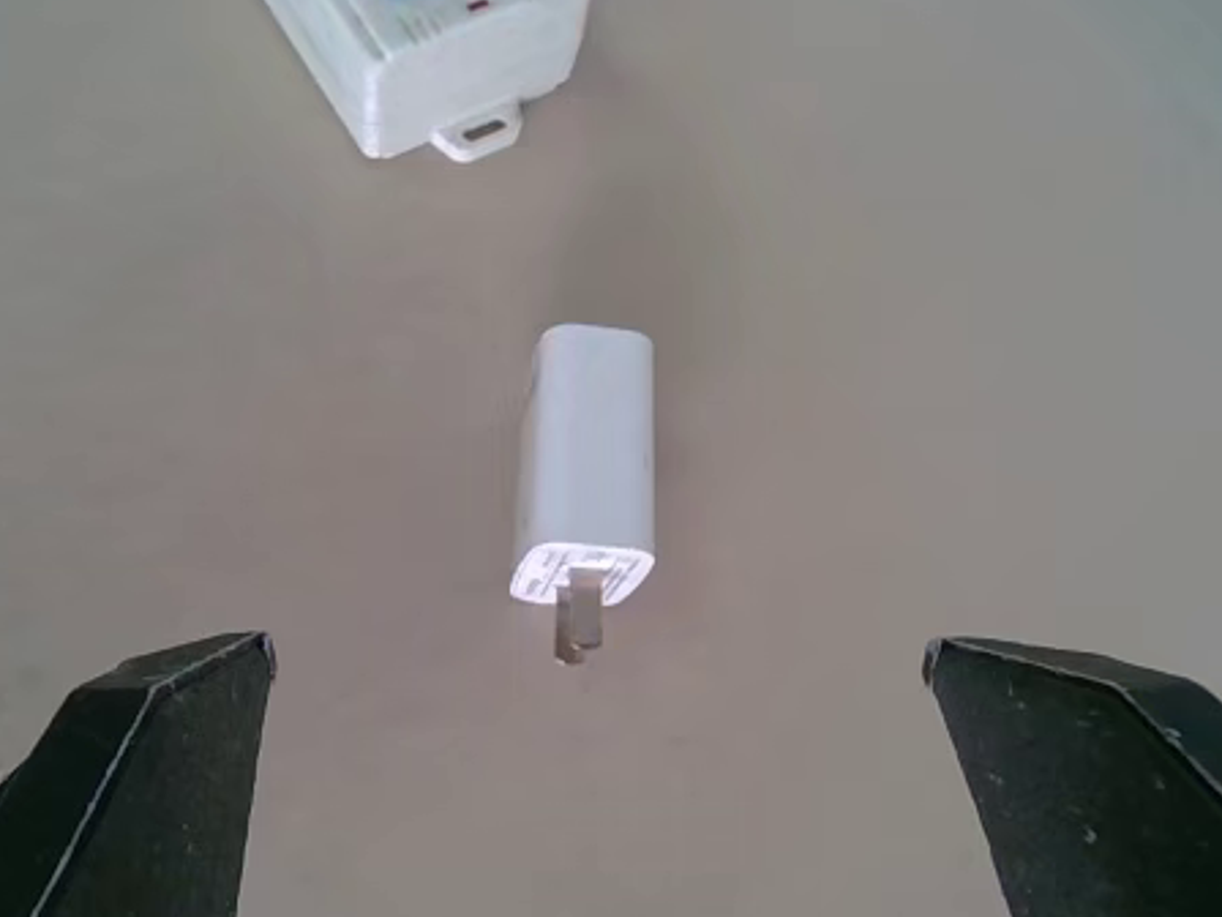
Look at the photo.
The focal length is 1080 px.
the white charger, width
Measure in millimeters.
27
Need the white charger's length. Measure in millimeters.
69
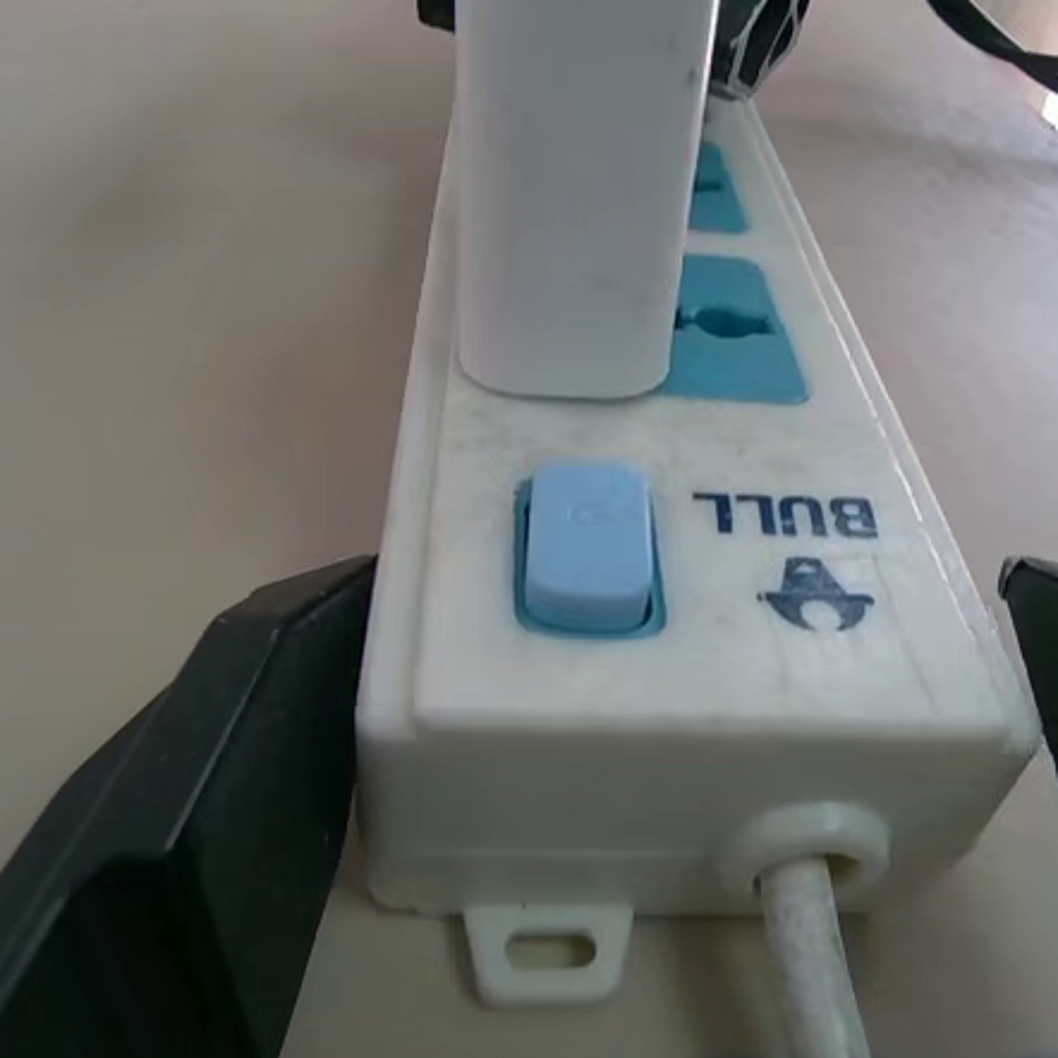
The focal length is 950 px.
the blue switch, width
Measure in millimeters.
11
